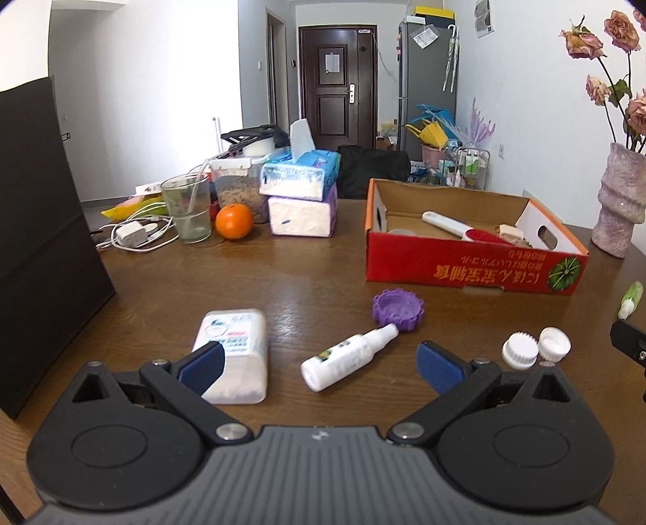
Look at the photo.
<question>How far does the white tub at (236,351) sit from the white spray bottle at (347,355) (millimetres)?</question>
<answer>90 millimetres.</answer>
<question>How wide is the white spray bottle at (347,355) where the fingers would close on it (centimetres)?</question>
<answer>2.7 centimetres.</answer>
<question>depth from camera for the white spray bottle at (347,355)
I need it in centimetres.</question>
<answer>24.1 centimetres.</answer>
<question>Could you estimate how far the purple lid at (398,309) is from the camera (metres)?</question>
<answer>0.301 metres.</answer>
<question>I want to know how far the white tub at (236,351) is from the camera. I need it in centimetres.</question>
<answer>22.5 centimetres.</answer>
